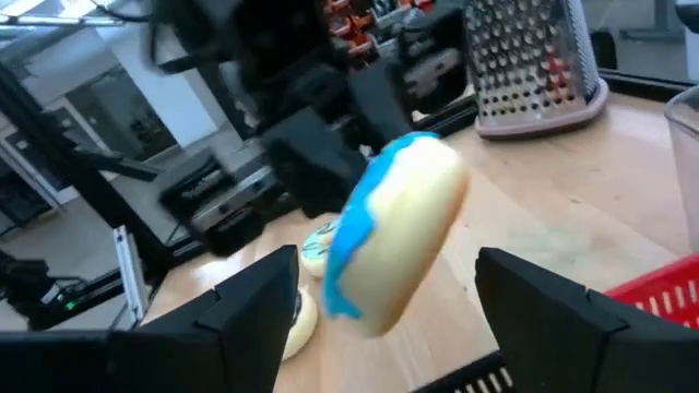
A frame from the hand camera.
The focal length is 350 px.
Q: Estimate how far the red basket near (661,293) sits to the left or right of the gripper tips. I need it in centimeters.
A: It's 16 cm to the right.
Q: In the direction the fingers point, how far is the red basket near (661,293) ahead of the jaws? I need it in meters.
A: About 0.06 m, forward only.
